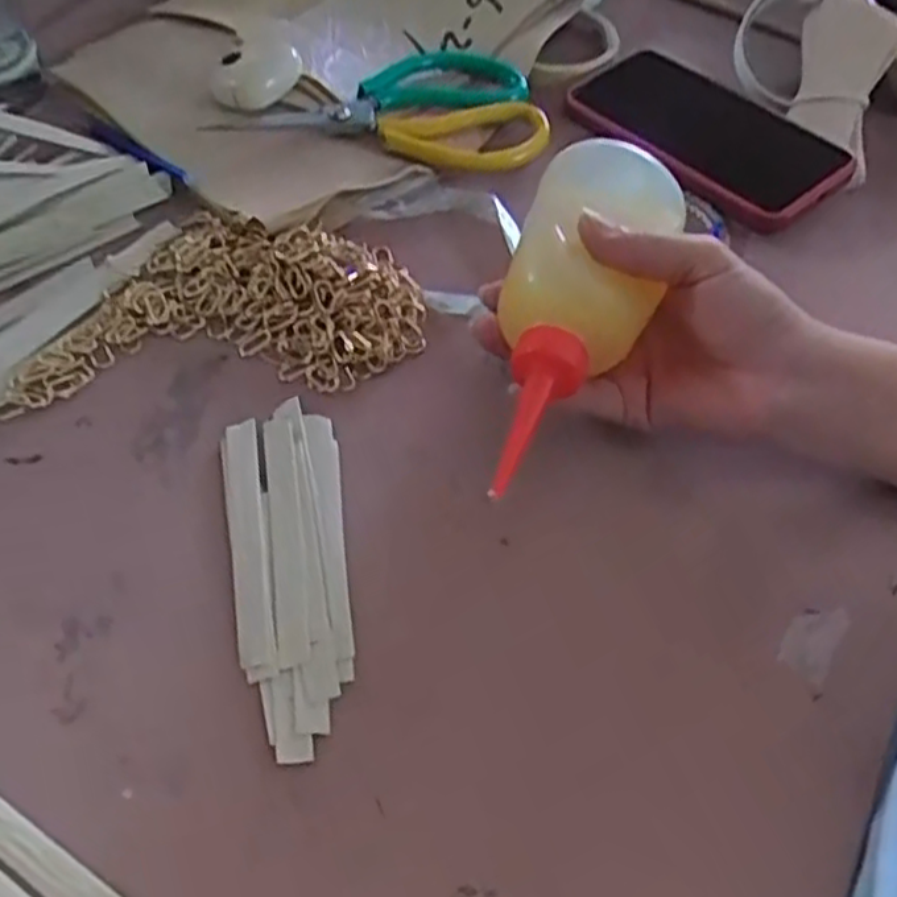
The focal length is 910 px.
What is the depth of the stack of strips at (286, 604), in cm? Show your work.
Edges: (281, 403), (309, 763)
Physical size parallel to the image plane ≈ 14.5 cm
Size in pixels = √((309 - 281)² + (763 - 403)²) = 361 px
Depth = focal length × physical size / size in pixels = 910 × 14.5 / 361 = 36.6 cm
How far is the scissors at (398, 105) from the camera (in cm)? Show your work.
Edges: (209, 126), (548, 140)
Physical size parallel to the image plane ≈ 19.6 cm
Size in pixels = √((548 - 209)² + (140 - 126)²) = 339 px
Depth = focal length × physical size / size in pixels = 910 × 19.6 / 339 = 52.6 cm
